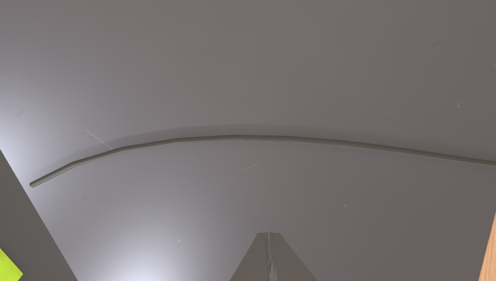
What translation, sideways and vertical only, points the jaws at the spot at (81, 82)? Round it. left: 10 cm / up: 6 cm
Determine the axial distance between the fingertips and the spot at (188, 24). Round it. 6 cm
Which way and how far, horizontally and vertically, to line the fingers up with the spot at (188, 24)? Round it. left: 4 cm / up: 9 cm
From the jaws, how far left or right is the spot at (116, 234)? Round it. left: 10 cm
How much more must the gripper move forward for its fingers to be level with the spot at (116, 234)? Round it. 6 cm
